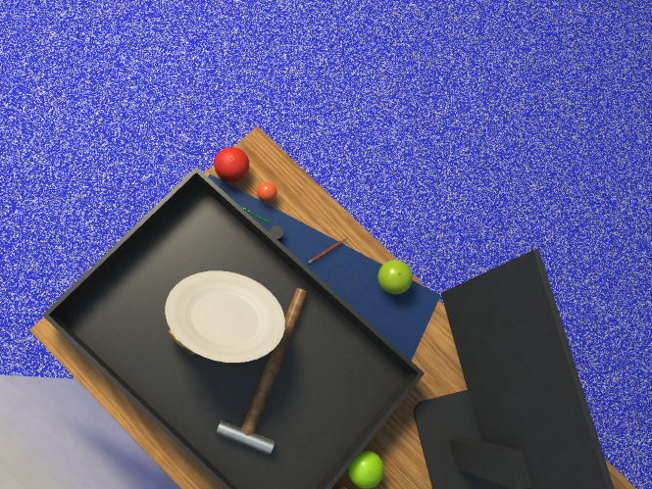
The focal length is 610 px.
Operator: Depth of the surface at (x=99, y=307) from the viewer? Tell me briefly.
Robot: Looking through the camera, the surface at (x=99, y=307) is about 1.18m away.
Operator: Between the hammer near (x=265, y=386) and the ball near (x=267, y=191), what's the distance? Tell me briefly.
Robot: The estimated distance from the ball near (x=267, y=191) to the hammer near (x=265, y=386) is 0.39m.
Operator: whether the plate near (x=225, y=317) is farther from the viewer than the surface at (x=359, y=204)
(Y/N)
Robot: N.
Operator: What's the camera's distance to the ball near (x=267, y=191)? Tell me briefly.
Robot: In this image, the depth of the ball near (x=267, y=191) is roughly 1.24m.
Operator: What's the camera depth reading for the hammer near (x=265, y=386)? Tell me briefly.
Robot: The hammer near (x=265, y=386) appears at a camera distance of 1.16m.
Operator: Is the surface at (x=475, y=271) nearer to the point the photo was taken from than the surface at (x=347, y=412)? (Y/N)
Robot: N.
Operator: depth of the surface at (x=362, y=392)
Tell me briefly.
Robot: The surface at (x=362, y=392) has a depth from the camera of 1.21m.
